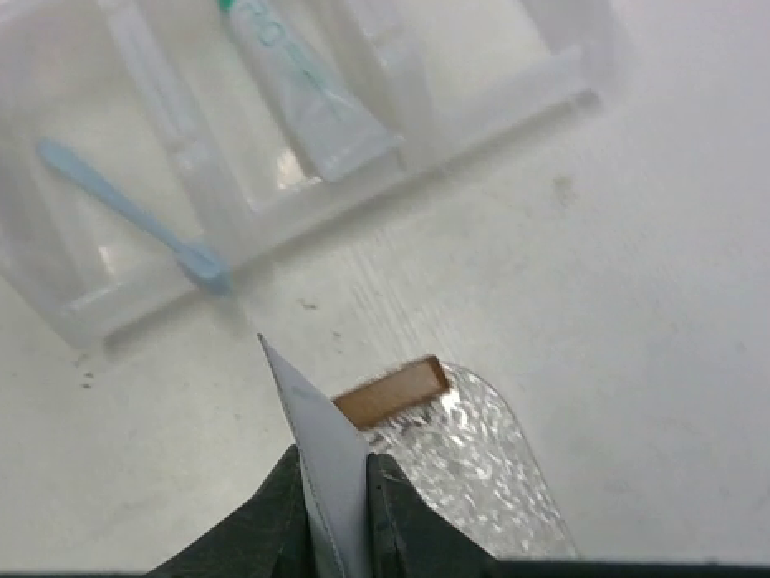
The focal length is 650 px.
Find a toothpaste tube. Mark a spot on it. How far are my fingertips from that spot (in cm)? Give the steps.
Where the fingertips would meet: pixel (339, 467), depth ≈ 14.9 cm
Toothpaste tube: pixel (335, 131), depth ≈ 37.4 cm
Forward = object depth − fingertip depth = 37.4 − 14.9 = 22.5 cm
Right of the fingertips ≈ -0.7 cm
Down from the fingertips ≈ -16.4 cm
Distance = √(forward² + right² + down²) = √(22.5² + (-0.7)² + (-16.4)²) = 27.9 cm
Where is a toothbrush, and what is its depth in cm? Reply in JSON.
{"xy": [199, 262], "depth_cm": 36.3}
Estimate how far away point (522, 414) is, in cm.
39.0
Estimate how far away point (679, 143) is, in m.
0.400
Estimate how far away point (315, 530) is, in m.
0.114
